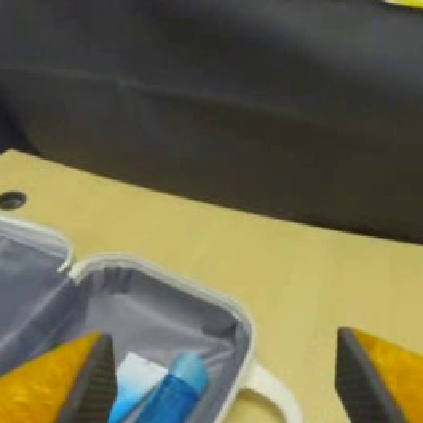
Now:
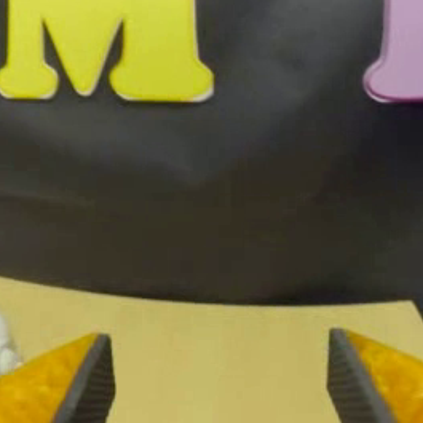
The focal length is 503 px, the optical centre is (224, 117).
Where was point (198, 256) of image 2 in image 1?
[420, 191]
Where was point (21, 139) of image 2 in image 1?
[241, 39]
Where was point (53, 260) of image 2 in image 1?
[248, 182]
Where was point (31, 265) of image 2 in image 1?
[218, 186]
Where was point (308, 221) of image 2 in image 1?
out of view
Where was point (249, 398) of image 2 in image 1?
out of view
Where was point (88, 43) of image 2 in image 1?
out of view
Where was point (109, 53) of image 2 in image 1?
out of view
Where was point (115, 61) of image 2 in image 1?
out of view
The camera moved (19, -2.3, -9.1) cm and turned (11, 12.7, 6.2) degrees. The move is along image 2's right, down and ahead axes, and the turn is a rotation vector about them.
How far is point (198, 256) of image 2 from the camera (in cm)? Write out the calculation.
Same point in image 1: (420, 191)
Lens distortion: too large to triangulate
Estimated depth ≈ 78.8 cm
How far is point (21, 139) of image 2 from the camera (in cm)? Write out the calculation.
Same point in image 1: (241, 39)
Lens distortion: too large to triangulate
Estimated depth ≈ 77.5 cm
